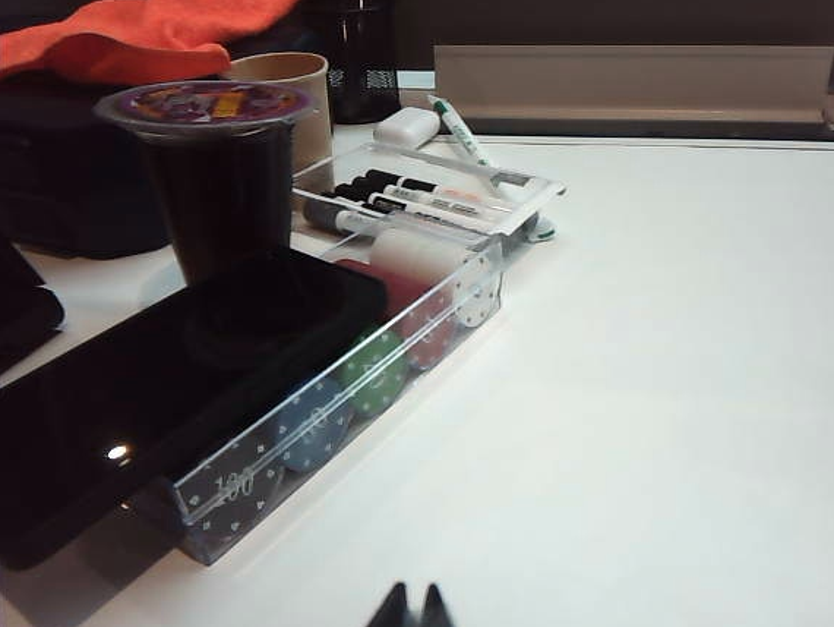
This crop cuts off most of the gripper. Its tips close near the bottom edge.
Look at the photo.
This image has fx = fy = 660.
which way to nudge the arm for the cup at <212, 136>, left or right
left

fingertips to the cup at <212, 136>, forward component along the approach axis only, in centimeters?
21.8

